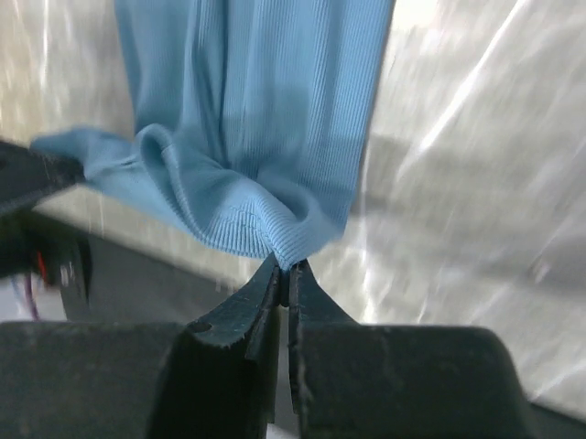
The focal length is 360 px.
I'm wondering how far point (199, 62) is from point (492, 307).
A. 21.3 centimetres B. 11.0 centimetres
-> A.
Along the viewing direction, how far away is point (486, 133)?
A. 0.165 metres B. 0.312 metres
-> A.
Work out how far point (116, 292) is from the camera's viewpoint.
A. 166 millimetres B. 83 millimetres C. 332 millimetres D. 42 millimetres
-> C.
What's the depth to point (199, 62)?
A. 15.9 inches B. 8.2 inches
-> B.
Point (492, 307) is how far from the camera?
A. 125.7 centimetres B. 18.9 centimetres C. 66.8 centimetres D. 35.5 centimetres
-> B.
